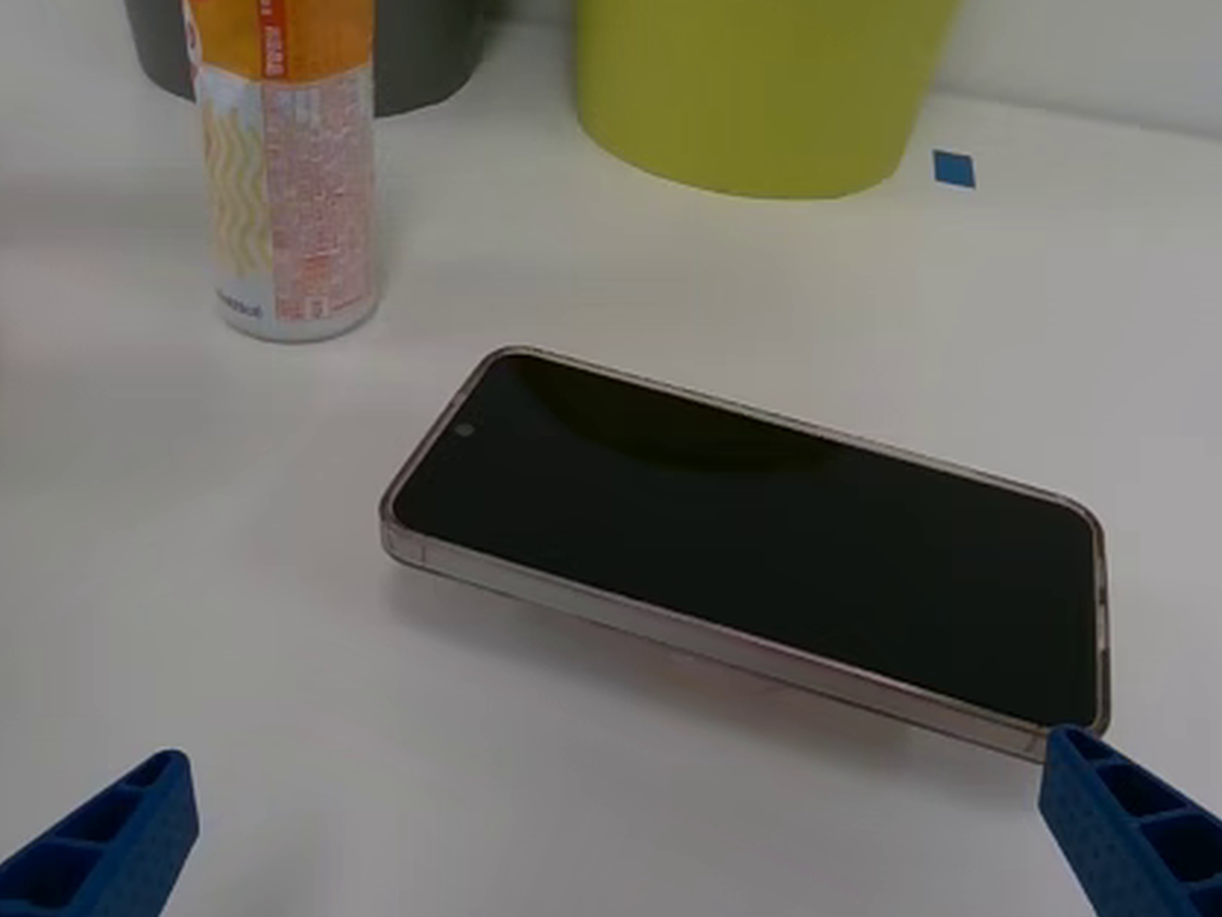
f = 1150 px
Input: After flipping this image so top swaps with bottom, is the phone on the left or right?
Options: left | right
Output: right
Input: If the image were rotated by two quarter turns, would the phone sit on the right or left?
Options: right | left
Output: left
